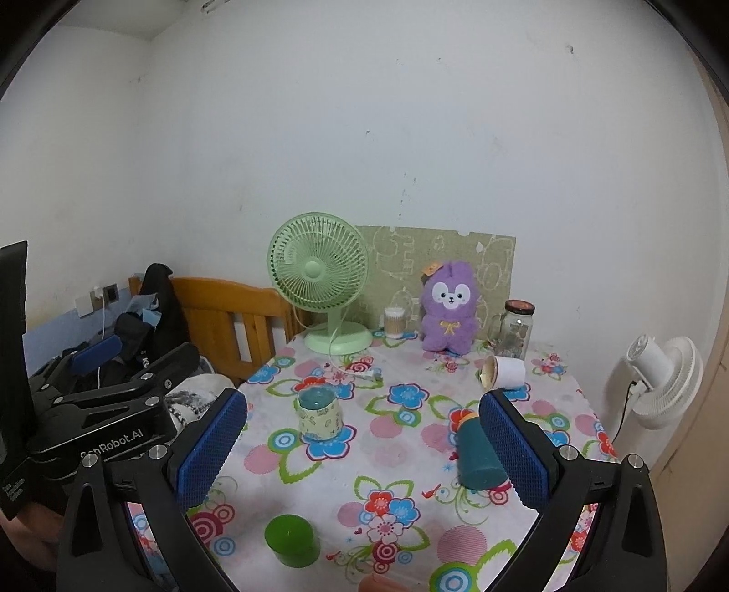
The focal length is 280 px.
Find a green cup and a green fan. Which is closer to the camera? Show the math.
Green cup: pixel (292, 539), depth ≈ 19.8 cm
Green fan: pixel (317, 253), depth ≈ 54.5 cm
Depths: 19.8 < 54.5
Closer: green cup
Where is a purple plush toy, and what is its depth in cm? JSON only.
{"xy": [449, 297], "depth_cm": 63.4}
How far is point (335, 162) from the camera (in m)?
0.668
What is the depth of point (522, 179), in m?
0.563
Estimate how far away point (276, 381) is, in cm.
54.6
